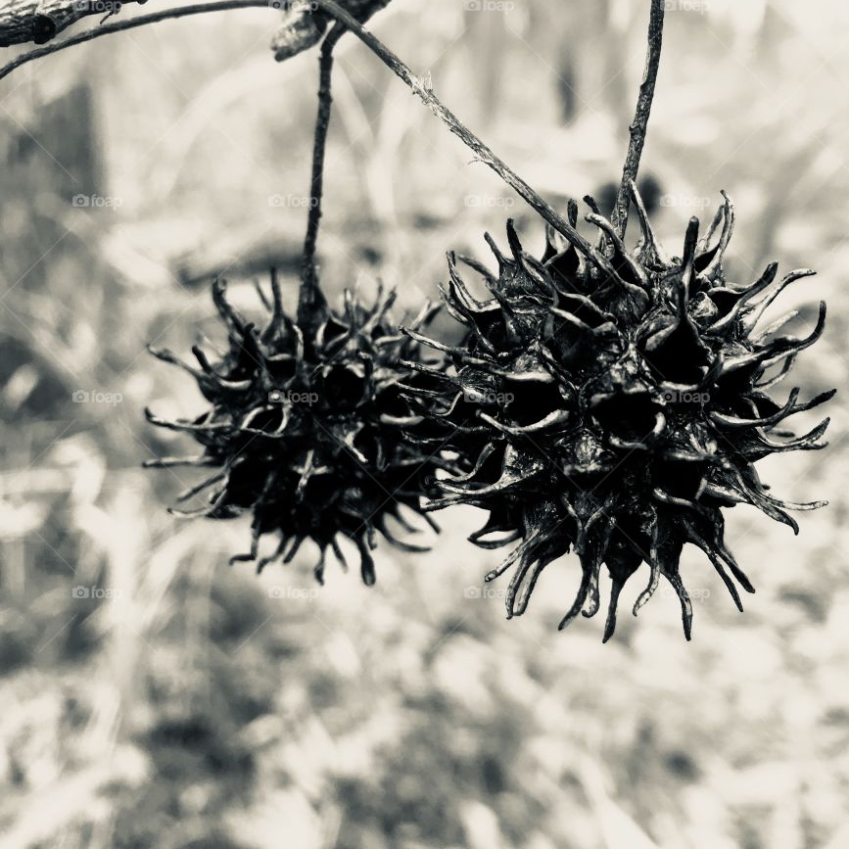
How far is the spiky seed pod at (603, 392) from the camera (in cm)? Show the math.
Endpoints: (603, 215), (603, 642)
Actual size ~ 3.8 cm
Size in the image = 642 - 215 = 427 px
Focal length ~ 1280 px
Distance from the camera = focal length * actual size / size in the image = 1280 * 3.8 / 427 = 11.4 cm
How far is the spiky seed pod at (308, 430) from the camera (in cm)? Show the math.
Endpoints: (318, 287), (318, 582)
Actual size ~ 3.1 cm
Size in the image = 582 - 287 = 295 px
Distance from the camera = focal length * actual size / size in the image = 1280 * 3.1 / 295 = 13.5 cm
